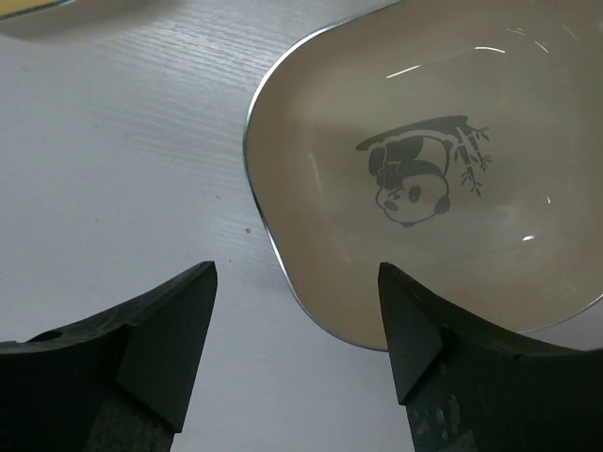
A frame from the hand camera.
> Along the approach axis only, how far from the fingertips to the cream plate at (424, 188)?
about 4.6 centimeters
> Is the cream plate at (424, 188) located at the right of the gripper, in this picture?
yes
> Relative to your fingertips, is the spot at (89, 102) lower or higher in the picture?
higher
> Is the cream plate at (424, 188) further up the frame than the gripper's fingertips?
yes
